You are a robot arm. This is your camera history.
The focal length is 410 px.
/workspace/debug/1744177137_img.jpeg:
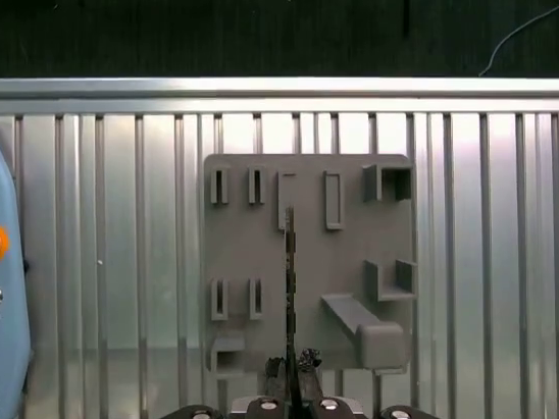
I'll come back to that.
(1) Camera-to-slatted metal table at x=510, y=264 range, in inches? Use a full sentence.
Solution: The slatted metal table at x=510, y=264 appears at a camera distance of 17.1 inches.
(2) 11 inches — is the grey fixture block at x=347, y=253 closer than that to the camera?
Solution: No.
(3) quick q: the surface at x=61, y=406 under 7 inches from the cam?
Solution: No.
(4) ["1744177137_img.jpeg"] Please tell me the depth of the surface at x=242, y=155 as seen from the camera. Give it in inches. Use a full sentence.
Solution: The distance from the camera to the surface at x=242, y=155 comes out to 15.8 inches.
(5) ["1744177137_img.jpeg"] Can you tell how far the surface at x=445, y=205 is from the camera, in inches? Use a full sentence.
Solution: Relative to the camera, the surface at x=445, y=205 sits at a depth of 16.8 inches.
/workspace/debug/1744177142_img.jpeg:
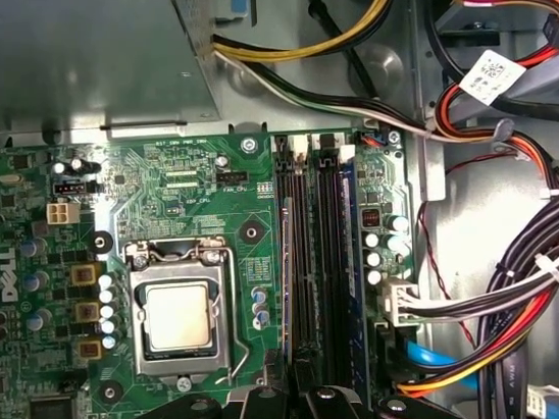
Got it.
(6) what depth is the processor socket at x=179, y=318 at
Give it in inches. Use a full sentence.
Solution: From the lens, the processor socket at x=179, y=318 is about 7.6 inches away.
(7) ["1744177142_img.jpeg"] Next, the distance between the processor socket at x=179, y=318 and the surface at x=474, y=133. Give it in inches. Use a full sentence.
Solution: The real-world distance between the processor socket at x=179, y=318 and the surface at x=474, y=133 is approximately 6.4 inches.
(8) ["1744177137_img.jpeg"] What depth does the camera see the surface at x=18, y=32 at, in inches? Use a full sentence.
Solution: The surface at x=18, y=32 is at a depth of 46.1 inches.
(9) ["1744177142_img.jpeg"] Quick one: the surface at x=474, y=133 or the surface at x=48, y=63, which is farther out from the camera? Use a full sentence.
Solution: Of the surface at x=48, y=63 and the surface at x=474, y=133, the more remote from the camera is the surface at x=474, y=133.
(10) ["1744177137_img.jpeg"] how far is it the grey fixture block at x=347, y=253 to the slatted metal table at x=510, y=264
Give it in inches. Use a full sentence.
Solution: The actual distance between the grey fixture block at x=347, y=253 and the slatted metal table at x=510, y=264 is close to 7.0 inches.
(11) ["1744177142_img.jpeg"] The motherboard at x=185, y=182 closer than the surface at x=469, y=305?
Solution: No.
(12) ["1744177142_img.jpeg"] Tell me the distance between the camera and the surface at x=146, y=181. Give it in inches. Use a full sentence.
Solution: From the lens, the surface at x=146, y=181 is about 7.8 inches away.
